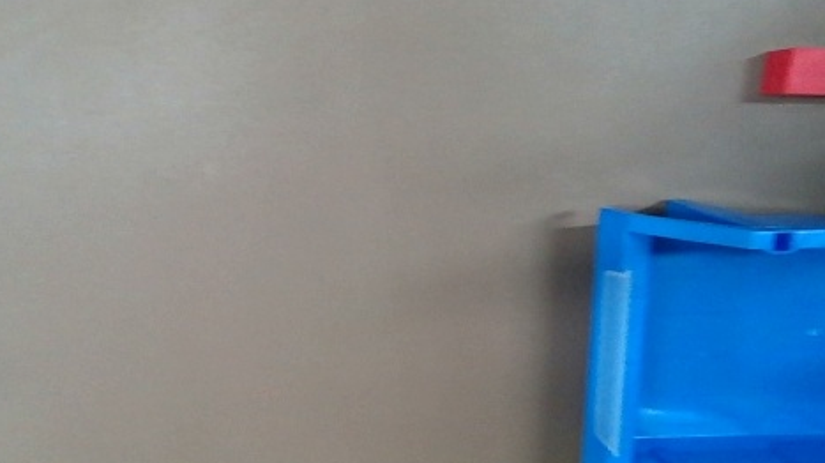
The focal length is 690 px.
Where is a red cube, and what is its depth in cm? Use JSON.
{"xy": [801, 69], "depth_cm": 51.5}
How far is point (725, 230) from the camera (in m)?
0.455
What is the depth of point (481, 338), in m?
0.613
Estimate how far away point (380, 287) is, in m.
0.606
